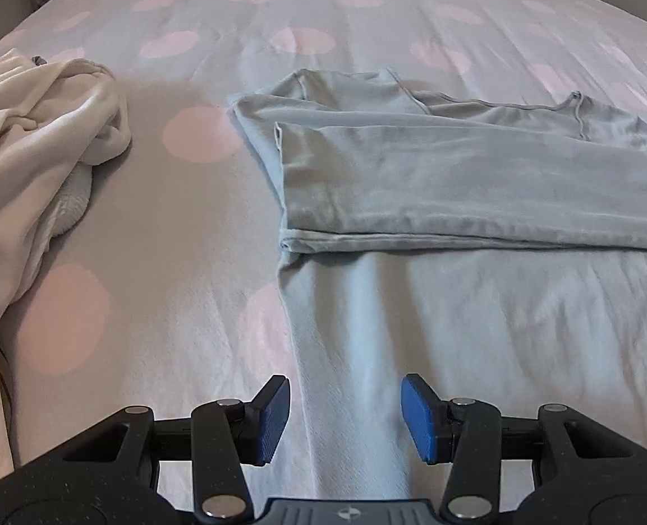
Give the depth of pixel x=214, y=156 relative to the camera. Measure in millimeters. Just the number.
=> 296
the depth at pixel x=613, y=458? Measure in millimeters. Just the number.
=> 59
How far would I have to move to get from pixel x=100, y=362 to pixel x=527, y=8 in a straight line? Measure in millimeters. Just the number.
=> 840
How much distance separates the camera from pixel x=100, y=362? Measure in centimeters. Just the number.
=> 20.4
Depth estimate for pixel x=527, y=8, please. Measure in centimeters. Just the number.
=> 61.0
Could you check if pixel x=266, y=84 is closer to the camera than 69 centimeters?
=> yes
